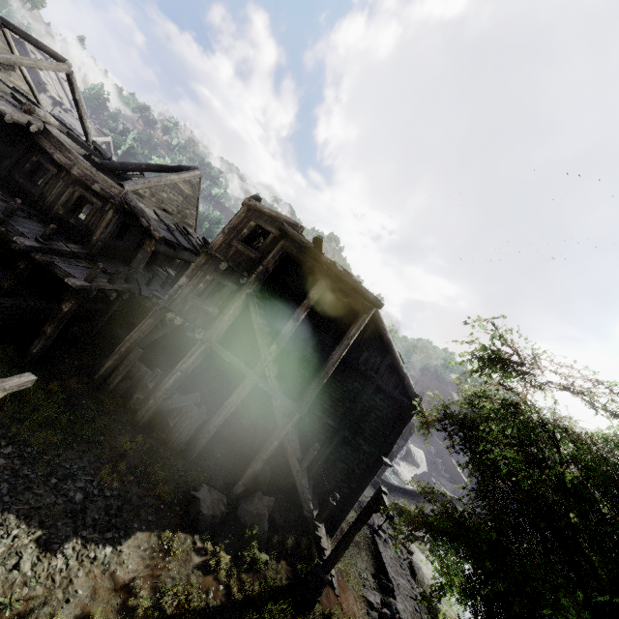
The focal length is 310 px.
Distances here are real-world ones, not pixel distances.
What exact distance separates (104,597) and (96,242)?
39.7 feet

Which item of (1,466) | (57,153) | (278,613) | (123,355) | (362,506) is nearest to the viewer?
(1,466)

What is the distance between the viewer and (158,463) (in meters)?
11.3

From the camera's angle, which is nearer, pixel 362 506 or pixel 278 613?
pixel 278 613

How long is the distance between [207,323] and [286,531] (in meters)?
9.31

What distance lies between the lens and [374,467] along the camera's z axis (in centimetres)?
1485

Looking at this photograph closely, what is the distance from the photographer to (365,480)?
48.8 feet

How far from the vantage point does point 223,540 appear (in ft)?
34.8

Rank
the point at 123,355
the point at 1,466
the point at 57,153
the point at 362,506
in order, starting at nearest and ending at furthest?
the point at 1,466 → the point at 123,355 → the point at 57,153 → the point at 362,506

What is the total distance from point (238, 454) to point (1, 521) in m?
8.33

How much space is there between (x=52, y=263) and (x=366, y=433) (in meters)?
14.6

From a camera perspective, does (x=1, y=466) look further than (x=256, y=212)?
No

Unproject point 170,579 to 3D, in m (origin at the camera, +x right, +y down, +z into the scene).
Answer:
(-3.86, 7.53, 8.62)

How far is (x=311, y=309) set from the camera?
14875 mm

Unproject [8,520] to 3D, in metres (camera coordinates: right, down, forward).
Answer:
(-7.22, 5.07, 7.42)

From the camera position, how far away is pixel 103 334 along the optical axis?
14234 millimetres

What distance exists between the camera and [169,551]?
9.23m

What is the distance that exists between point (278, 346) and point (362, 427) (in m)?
6.11

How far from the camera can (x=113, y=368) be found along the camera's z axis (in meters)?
12.3

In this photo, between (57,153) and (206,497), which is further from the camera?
(57,153)

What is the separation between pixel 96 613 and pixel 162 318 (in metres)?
9.01

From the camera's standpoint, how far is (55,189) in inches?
523

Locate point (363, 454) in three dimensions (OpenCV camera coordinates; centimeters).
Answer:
(259, 698, 1495)
